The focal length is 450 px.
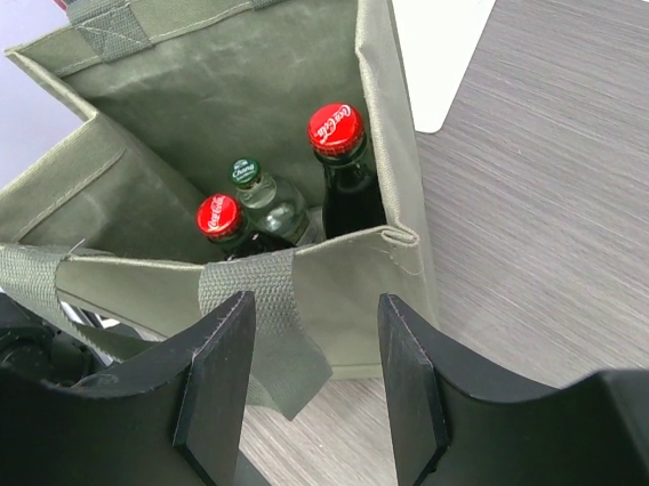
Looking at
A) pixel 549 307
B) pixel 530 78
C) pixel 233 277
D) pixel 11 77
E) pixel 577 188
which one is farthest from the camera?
pixel 11 77

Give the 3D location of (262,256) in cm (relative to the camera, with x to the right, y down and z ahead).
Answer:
(-2.5, 0.5, 17.9)

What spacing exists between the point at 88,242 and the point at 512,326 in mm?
367

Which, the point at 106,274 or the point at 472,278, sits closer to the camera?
the point at 106,274

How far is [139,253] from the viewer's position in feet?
1.069

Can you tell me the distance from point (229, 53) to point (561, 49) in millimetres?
437

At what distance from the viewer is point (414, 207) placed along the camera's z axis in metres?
0.197

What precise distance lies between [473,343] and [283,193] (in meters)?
0.229

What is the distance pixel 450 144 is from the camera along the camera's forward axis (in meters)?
0.524

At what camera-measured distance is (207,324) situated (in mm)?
111

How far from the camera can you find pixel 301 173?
45.0cm

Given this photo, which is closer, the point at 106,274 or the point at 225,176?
the point at 106,274

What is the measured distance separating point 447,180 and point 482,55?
0.624 ft

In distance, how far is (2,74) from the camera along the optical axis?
1.870 feet

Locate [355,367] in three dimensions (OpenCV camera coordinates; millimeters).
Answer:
(29, 116, 413)

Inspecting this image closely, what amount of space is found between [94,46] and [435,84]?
40.3 centimetres

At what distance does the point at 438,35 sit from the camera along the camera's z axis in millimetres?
594

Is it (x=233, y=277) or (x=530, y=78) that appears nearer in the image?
(x=233, y=277)

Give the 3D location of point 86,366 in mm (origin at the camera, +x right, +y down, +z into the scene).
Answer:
(-261, 136, 482)

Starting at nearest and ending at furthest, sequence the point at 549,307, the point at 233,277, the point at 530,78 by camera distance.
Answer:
the point at 233,277, the point at 549,307, the point at 530,78

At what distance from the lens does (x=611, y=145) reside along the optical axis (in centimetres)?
47.7

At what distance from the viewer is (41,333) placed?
1.371 feet

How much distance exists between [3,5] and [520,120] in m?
0.635
